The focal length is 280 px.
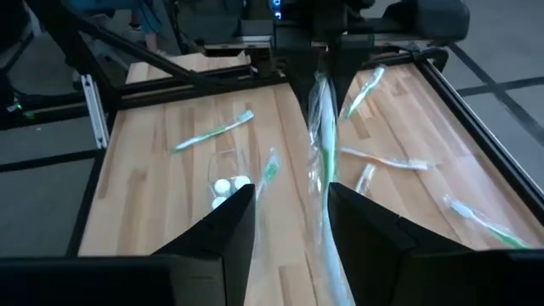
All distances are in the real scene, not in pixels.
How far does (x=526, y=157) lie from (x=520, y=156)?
0.086ft

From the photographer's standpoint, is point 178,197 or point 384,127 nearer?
point 178,197

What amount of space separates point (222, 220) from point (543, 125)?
2132mm

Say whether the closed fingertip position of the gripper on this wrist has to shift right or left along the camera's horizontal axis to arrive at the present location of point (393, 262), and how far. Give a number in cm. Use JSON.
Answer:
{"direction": "right", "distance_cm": 1.9}

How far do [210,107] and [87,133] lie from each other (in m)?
0.28

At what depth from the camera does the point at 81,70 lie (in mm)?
553

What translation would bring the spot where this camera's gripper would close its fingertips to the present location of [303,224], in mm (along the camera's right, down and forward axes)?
(44, 99, 337)

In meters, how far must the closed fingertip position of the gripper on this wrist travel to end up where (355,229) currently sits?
0.03

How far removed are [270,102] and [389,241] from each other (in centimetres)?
57.4

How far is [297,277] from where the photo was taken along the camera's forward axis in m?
0.40

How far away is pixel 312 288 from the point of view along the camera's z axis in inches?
15.34

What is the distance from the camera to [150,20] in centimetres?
165.5

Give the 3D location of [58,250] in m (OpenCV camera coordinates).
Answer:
(-0.364, 0.169, 0.471)

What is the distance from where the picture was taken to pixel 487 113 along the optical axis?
1622mm

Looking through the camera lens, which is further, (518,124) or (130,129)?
(518,124)

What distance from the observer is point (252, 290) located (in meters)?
0.40

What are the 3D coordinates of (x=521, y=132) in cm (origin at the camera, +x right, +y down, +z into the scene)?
(139.3, -10.8, 152.0)

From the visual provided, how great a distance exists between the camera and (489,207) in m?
0.44

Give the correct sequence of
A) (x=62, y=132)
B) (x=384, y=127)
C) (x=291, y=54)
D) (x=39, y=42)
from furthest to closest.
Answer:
(x=39, y=42)
(x=62, y=132)
(x=384, y=127)
(x=291, y=54)

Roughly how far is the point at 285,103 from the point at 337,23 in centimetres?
44.1

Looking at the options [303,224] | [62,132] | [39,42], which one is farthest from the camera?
[39,42]

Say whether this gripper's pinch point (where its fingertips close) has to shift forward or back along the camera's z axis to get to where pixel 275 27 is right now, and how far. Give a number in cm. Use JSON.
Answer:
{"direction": "forward", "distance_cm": 7.4}

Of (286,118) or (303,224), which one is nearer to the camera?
(303,224)

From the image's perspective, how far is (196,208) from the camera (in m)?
0.48

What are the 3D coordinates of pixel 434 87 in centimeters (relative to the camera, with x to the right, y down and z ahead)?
(36.3, -14.0, 60.7)

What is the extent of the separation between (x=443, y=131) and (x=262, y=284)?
0.44 m

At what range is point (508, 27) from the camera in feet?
6.91
